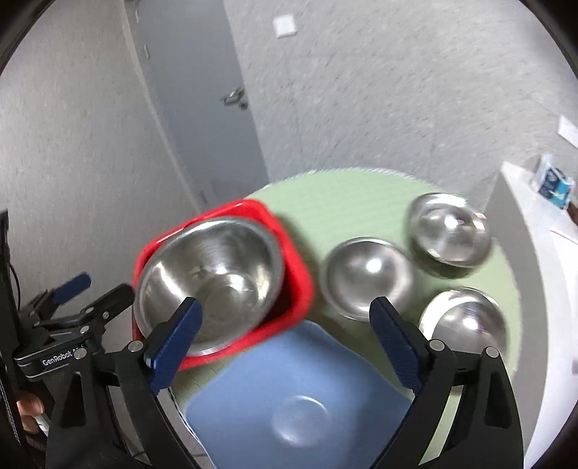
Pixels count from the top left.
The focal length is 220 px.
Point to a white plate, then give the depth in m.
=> not in frame
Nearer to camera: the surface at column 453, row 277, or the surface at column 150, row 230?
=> surface at column 453, row 277
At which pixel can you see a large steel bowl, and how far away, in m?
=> column 207, row 279, 0.290 meters
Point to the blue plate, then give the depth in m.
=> column 296, row 393, 0.192 meters
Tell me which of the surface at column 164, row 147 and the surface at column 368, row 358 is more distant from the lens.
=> surface at column 164, row 147
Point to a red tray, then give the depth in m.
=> column 296, row 274, 0.229 meters
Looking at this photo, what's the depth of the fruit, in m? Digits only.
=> not in frame
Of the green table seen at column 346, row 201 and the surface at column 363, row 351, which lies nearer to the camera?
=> surface at column 363, row 351
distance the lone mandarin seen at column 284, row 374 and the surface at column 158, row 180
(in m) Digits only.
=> lone mandarin not found
